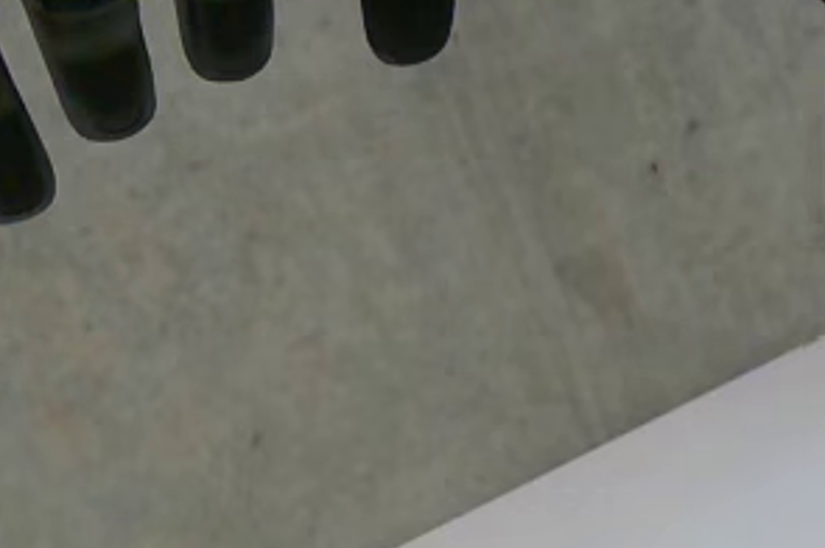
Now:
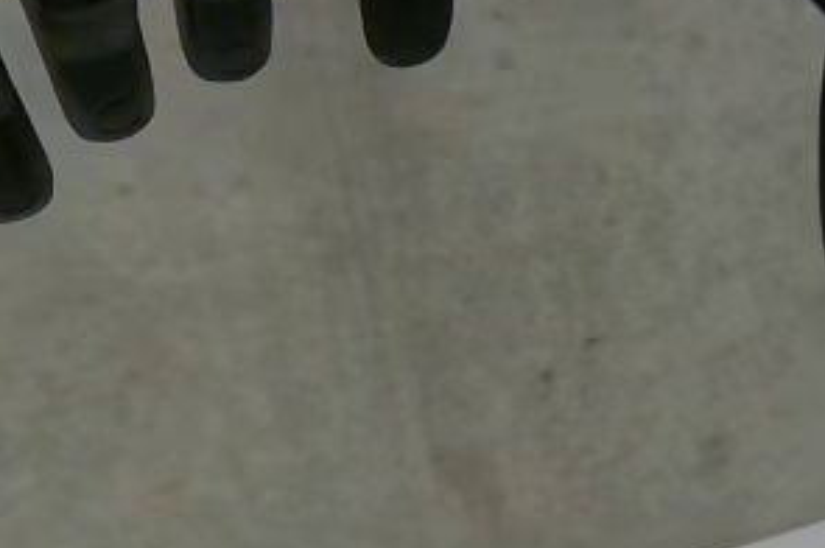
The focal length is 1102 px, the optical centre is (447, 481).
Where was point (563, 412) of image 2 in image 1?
[675, 204]
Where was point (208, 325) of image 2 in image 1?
[316, 174]
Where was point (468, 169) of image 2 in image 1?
out of view
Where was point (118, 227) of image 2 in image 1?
[212, 89]
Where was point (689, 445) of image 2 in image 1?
[804, 218]
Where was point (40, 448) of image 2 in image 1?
[179, 324]
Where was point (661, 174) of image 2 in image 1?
out of view
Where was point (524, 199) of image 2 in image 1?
out of view
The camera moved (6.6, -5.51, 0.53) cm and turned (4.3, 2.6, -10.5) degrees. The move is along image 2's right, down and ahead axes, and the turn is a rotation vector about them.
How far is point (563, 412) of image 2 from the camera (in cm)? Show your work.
In image 1: (675, 204)
Lens distortion: small
Without the rotation = (675, 204) rotated by (-4.3, -2.6, 10.5) degrees = (659, 332)
Parallax in x = 659 - 563 = 96 px
Pixels from centre = 659 - 447 = 212 px
Depth = (focal length * move right - pixels from centre * move ahead) / parallax = (1102 * 6.6 - 212 * 0.53) / 96 = (7273.2 - 112.36) / 96 = 7160.84 / 96 = 74.6 cm
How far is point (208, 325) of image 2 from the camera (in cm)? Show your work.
In image 1: (316, 174)
Lens distortion: small
Without the rotation = (316, 174) rotated by (-4.3, -2.6, 10.5) degrees = (318, 237)
Parallax in x = 318 - 208 = 110 px
Pixels from centre = 318 - 447 = -129 px
Depth = (focal length * move right - pixels from centre * move ahead) / parallax = (1102 * 6.6 - (-129) * 0.53) / 110 = (7273.2 - (-68.37)) / 110 = 7341.57 / 110 = 66.7 cm
